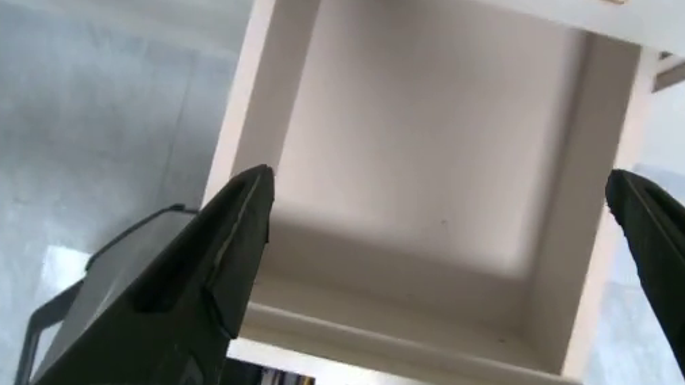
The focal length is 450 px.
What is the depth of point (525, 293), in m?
0.509
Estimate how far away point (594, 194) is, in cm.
40.4
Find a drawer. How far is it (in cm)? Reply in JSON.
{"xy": [437, 111], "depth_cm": 50.3}
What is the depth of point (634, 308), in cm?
85.5
